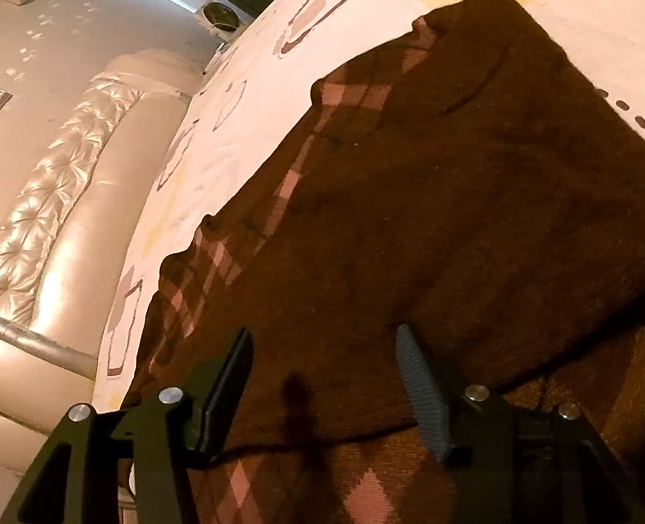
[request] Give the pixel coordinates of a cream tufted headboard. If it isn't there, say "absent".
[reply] (59, 203)
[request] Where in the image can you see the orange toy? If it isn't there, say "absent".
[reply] absent
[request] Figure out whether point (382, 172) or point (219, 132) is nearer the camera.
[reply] point (382, 172)
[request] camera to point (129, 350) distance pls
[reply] 0.497 m
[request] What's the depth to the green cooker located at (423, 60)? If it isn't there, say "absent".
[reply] absent
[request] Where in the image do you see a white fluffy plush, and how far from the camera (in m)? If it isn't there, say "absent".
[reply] absent
